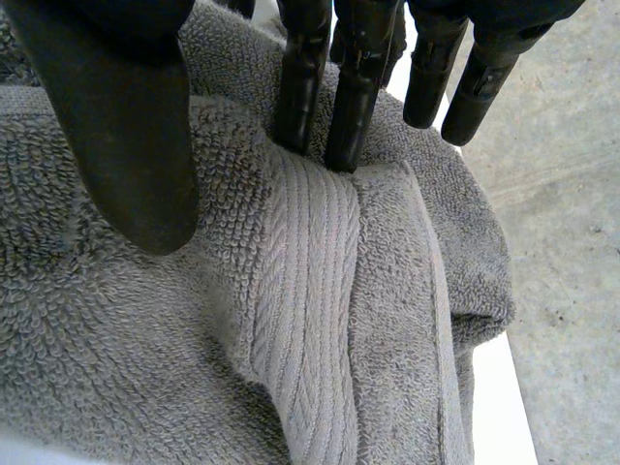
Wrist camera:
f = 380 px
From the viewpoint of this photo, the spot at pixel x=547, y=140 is 596 mm away.
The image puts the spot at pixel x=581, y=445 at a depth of 507 mm.
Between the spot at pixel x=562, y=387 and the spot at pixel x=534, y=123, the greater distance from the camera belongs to the spot at pixel x=534, y=123.
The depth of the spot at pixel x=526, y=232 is 593 mm.
